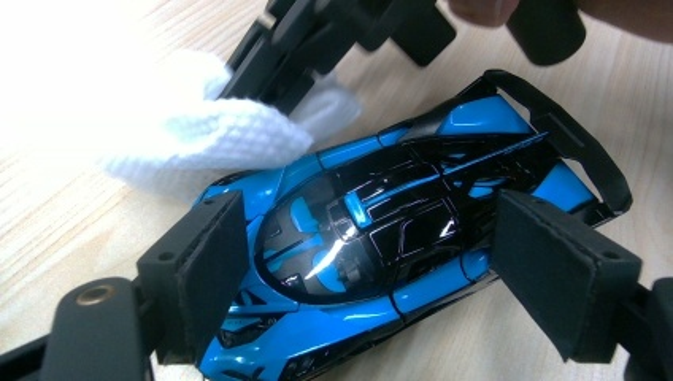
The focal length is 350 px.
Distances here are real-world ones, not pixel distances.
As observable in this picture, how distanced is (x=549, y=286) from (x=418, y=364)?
2.27 inches

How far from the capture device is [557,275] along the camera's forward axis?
0.216 ft

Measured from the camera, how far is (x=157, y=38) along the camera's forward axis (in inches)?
7.42

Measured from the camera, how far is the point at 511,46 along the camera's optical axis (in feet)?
0.65

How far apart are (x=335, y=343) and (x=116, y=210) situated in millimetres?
102

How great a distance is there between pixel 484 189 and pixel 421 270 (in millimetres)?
34

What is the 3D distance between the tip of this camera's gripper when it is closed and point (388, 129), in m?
0.04

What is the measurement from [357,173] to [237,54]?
0.07m

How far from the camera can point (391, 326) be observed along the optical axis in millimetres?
94

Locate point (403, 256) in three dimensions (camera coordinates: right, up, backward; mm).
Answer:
(19, -18, -97)

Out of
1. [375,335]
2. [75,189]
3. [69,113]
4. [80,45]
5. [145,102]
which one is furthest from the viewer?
[80,45]

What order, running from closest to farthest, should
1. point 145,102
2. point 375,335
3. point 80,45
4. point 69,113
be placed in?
1. point 375,335
2. point 145,102
3. point 69,113
4. point 80,45

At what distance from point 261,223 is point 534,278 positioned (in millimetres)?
75

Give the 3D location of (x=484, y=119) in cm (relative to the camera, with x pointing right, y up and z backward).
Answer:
(5.5, 2.6, -12.8)

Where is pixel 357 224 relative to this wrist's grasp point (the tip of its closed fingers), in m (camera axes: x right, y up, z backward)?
(-0.003, -0.002, 0.015)

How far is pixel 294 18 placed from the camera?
0.10 metres

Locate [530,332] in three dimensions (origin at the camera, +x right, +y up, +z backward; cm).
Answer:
(6.6, -4.8, -11.6)

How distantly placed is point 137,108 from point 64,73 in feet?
0.32

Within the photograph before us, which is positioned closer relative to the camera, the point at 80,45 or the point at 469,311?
the point at 469,311

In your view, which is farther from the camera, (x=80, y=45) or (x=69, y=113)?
(x=80, y=45)

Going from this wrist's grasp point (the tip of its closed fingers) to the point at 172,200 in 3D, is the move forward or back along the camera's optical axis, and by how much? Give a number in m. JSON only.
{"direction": "forward", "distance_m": 0.023}

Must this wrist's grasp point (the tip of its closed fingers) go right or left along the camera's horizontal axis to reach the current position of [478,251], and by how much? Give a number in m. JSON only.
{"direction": "right", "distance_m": 0.033}

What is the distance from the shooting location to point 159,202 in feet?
0.45

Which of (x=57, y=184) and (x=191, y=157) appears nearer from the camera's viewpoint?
(x=191, y=157)

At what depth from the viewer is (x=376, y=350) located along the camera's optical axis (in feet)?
0.37

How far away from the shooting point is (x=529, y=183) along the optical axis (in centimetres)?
11.5

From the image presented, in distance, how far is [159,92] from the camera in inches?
4.66
